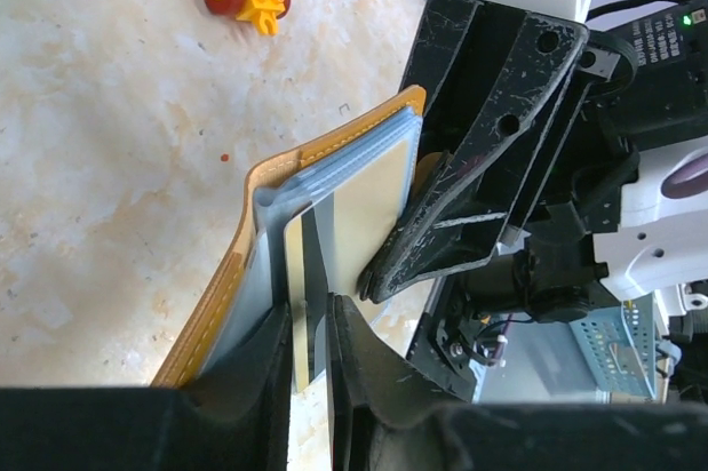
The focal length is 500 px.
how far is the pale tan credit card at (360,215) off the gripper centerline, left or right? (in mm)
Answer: Approximately 14 millimetres to the right.
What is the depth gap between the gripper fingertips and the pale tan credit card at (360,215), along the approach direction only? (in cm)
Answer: 2.2 centimetres in the pointing direction.
